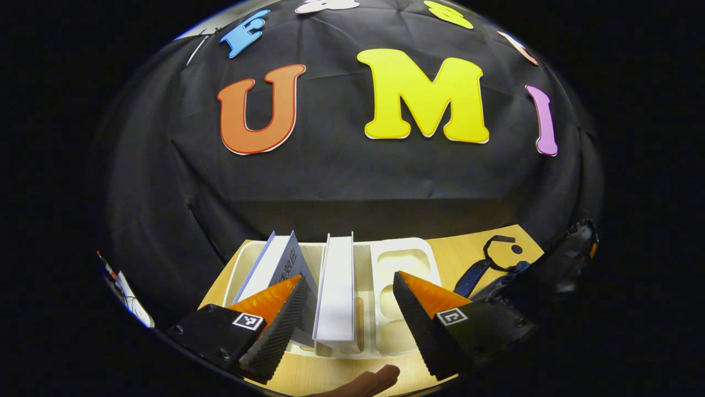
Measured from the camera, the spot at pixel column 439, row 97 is 32 centimeters away.
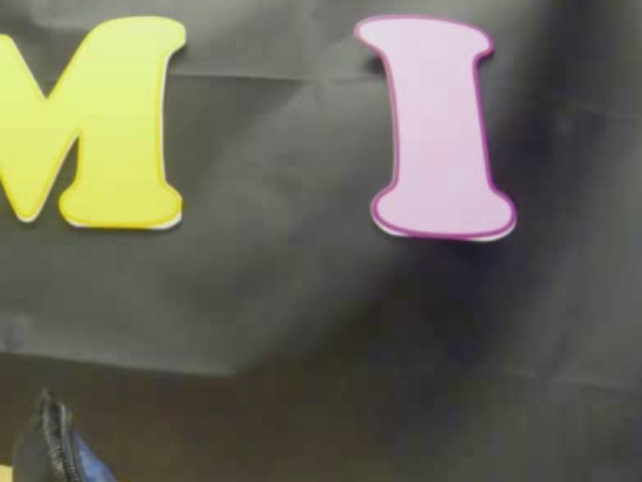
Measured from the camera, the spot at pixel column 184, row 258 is 59 centimeters away.
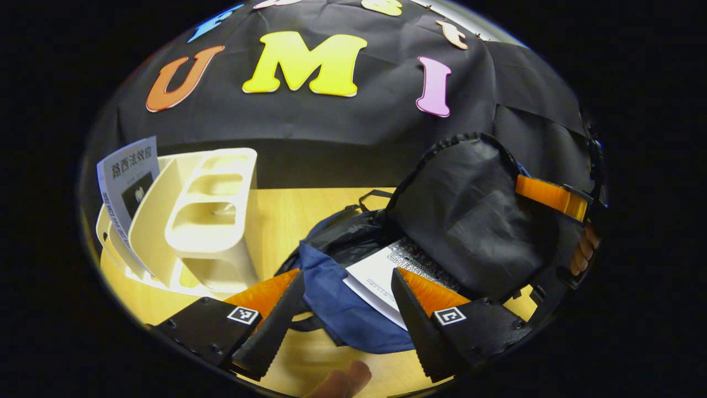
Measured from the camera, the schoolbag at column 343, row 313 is 19 centimeters away.
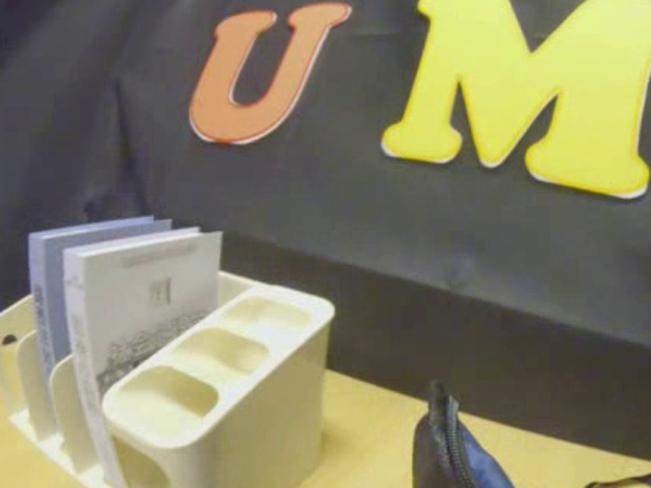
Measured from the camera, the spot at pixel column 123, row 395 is 39 centimeters away.
